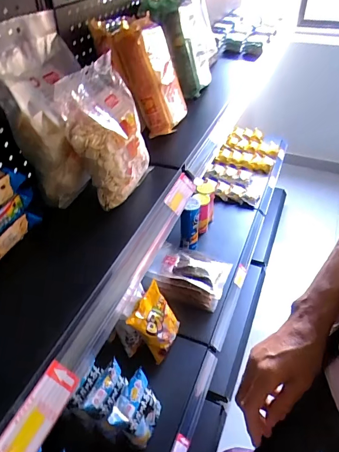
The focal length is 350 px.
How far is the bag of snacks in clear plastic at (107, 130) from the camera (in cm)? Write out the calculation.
Edges: (68, 75), (129, 196)
True span: about 21.9 cm
Span in the image = sqrt((129 - 68)^2 + (196 - 75)^2) = 136 px
Distance from the camera = focal length * true span / span in the image = 350 * 21.9 / 136 = 56.4 cm
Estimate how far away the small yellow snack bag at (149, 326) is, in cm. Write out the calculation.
Edges: (153, 279), (158, 364)
True span: about 24.1 cm
Span in the image = sqrt((158 - 153)^2 + (364 - 279)^2) = 85 px
Distance from the camera = focal length * true span / span in the image = 350 * 24.1 / 85 = 99.2 cm
